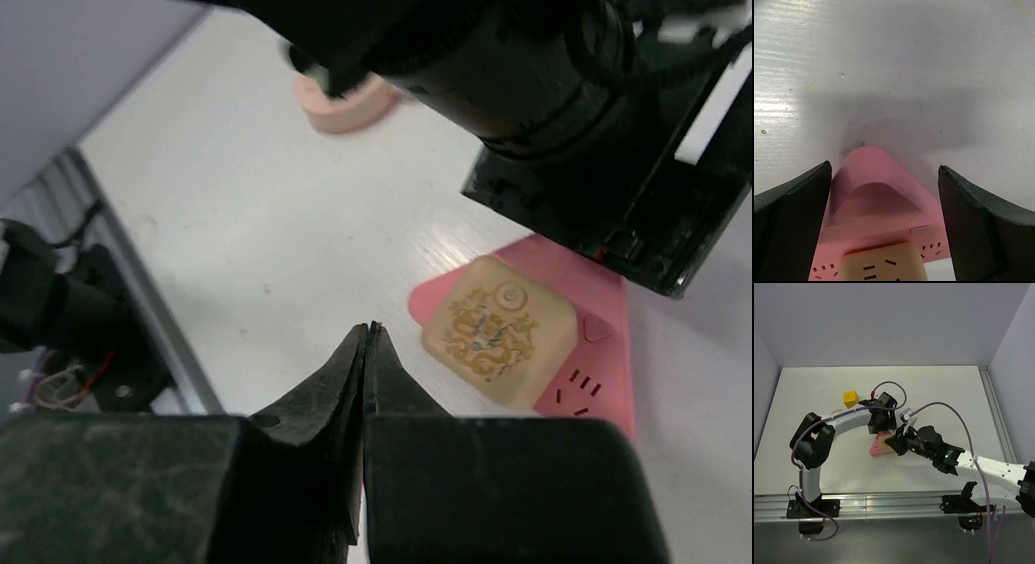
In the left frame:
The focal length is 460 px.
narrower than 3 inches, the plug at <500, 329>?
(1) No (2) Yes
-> 2
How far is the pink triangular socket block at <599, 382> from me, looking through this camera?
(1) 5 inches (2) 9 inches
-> 2
